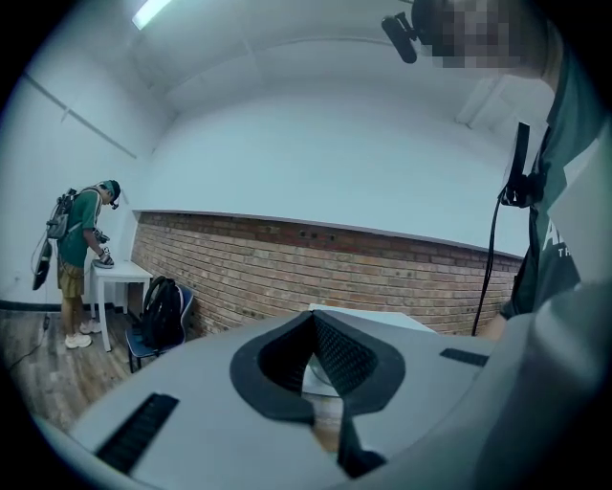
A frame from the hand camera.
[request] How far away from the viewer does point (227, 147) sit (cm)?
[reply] I'd say 104.0 cm.
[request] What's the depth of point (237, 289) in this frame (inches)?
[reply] Maybe 37.4 in.
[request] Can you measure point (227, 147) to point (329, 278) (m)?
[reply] I'd say 1.371 m.
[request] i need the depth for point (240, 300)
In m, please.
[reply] Close to 0.933 m.
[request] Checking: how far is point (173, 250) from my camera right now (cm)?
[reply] Estimated at 108.3 cm.
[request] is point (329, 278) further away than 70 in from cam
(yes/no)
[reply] No
